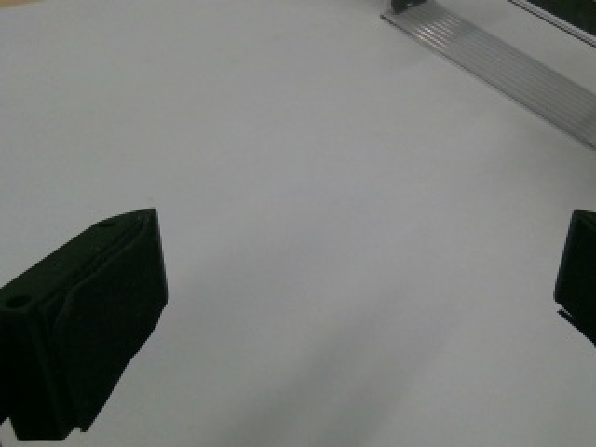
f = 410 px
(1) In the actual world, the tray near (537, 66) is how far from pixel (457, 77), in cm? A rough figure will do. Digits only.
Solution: 11
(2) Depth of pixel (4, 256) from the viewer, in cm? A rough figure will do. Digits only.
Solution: 21
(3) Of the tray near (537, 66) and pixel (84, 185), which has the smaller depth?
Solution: pixel (84, 185)
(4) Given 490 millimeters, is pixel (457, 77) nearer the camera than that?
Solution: yes
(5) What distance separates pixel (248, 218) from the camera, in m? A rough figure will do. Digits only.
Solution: 0.24
